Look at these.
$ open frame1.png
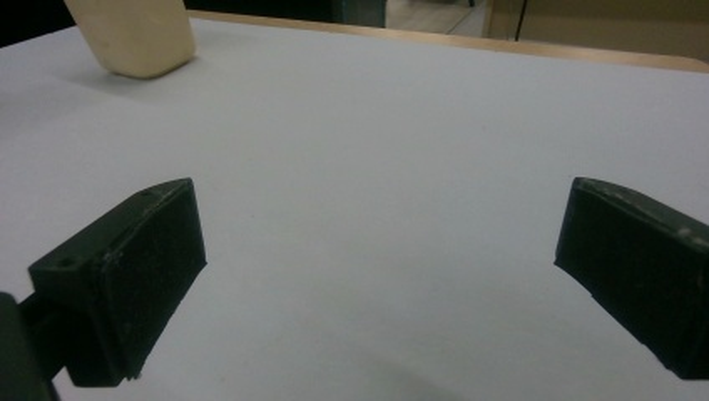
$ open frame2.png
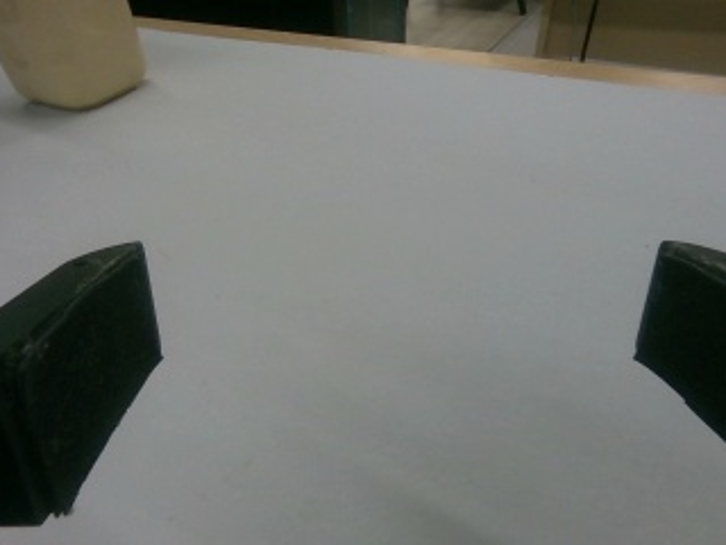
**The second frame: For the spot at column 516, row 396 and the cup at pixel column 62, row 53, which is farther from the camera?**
cup at pixel column 62, row 53

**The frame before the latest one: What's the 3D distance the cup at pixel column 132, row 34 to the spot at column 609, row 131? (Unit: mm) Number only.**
414

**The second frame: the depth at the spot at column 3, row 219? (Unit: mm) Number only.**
269

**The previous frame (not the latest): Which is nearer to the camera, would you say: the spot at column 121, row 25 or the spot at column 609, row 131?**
spot at column 609, row 131

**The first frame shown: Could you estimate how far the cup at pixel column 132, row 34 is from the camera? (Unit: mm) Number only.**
342

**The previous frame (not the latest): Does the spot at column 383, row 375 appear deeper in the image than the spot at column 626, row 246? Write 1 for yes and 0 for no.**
1

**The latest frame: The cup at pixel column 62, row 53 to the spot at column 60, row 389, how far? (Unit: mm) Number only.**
372

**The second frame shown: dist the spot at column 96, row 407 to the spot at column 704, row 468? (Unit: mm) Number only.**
161

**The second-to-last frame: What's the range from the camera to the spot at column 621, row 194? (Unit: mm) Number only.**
69

